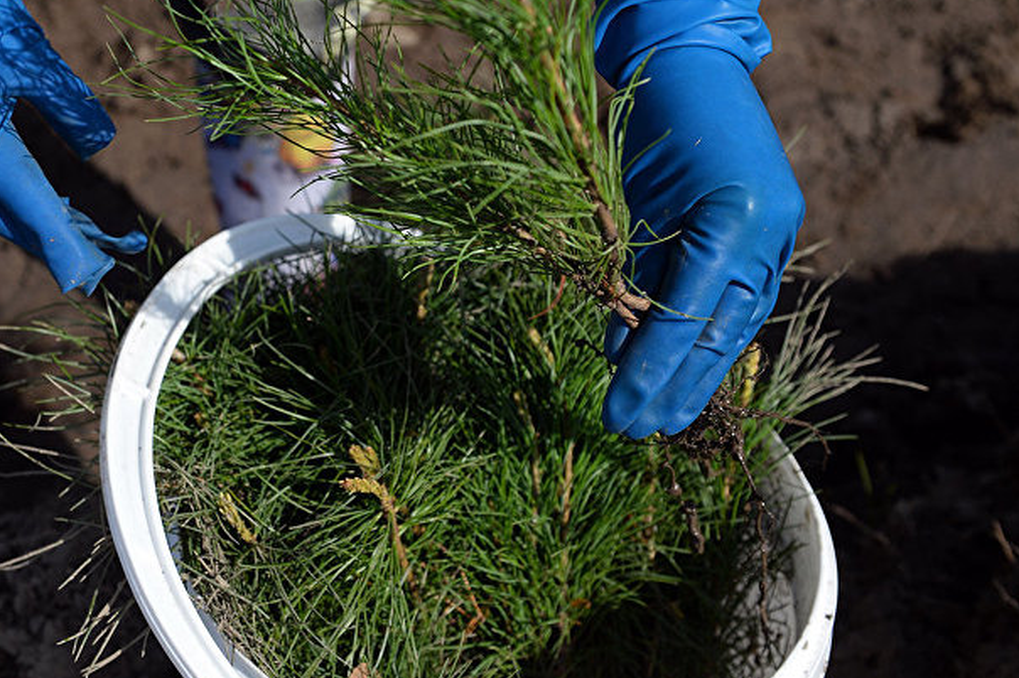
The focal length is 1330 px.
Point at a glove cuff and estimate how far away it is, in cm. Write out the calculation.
Position in the image: (679, 16)
Opposite edges: (593, 31), (760, 2)
Apparent size = sqrt((760 - 593)**2 + (31 - 2)**2) = 169 px
Actual size ~ 8.0 cm
Distance from the camera = focal length * actual size / apparent size = 1330 * 8.0 / 169 = 63.0 cm
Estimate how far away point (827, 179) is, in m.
1.257
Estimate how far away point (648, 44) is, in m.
0.621
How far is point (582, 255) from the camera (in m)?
0.544
